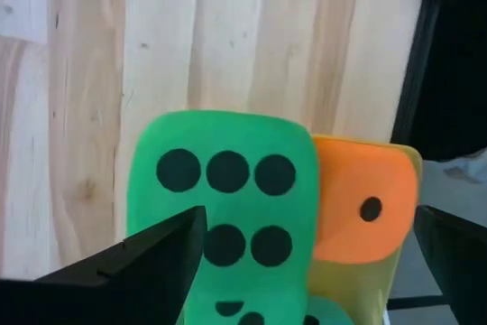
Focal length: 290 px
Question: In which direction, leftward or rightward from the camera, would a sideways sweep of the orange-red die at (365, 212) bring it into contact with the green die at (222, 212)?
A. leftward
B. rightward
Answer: A

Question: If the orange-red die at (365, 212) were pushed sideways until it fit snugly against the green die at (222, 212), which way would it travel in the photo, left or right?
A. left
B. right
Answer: A

